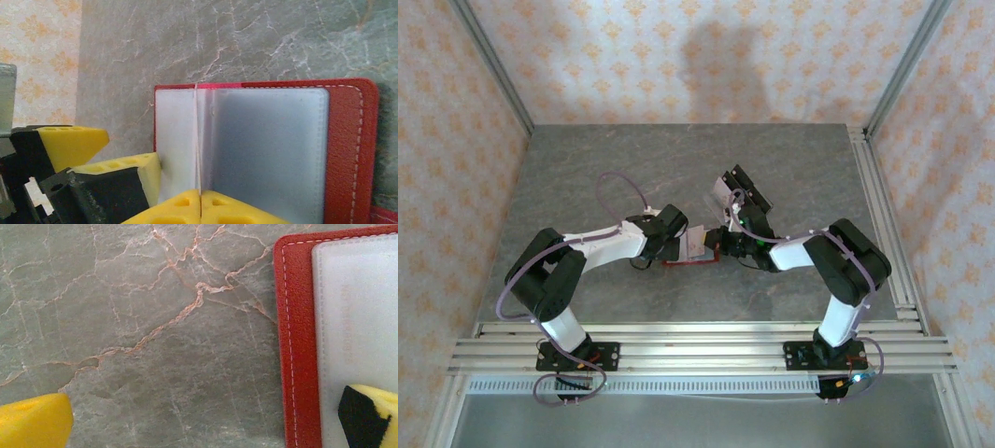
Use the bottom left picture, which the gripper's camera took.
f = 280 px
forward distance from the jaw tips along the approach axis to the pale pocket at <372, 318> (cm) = 1.3
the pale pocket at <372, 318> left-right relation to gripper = right
